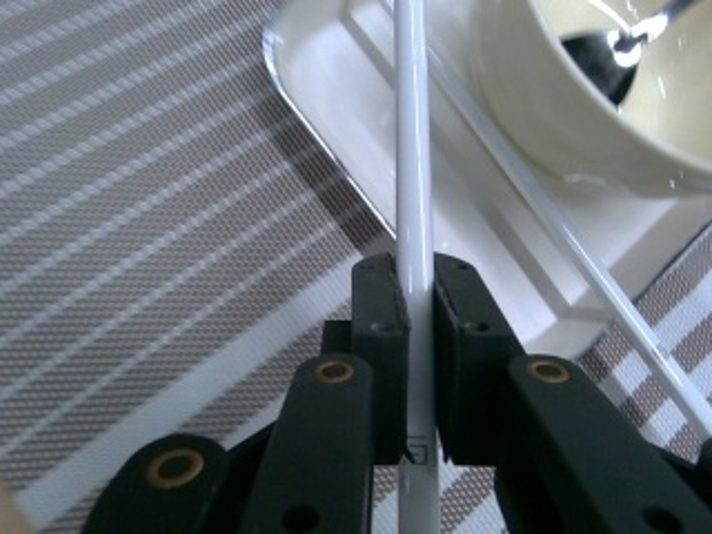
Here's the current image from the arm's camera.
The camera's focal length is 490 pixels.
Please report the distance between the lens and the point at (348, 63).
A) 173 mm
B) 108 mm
A
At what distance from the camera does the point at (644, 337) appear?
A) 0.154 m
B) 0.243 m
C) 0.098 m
A
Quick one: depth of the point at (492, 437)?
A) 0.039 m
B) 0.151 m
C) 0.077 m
C
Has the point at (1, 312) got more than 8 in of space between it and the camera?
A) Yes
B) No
B
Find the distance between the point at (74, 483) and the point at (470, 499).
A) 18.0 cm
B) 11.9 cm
B
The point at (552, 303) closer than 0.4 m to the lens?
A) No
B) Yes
B
